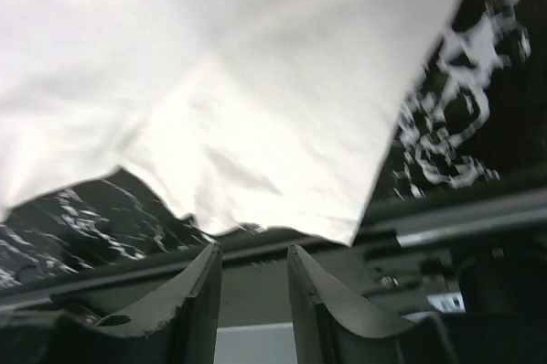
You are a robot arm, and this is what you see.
[request] how much left or right till im lined up with the white fabric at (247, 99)
[reply] Left by 0.004 m.
[request] How far to go forward till I'm level with the white fabric?
[reply] About 0.114 m.
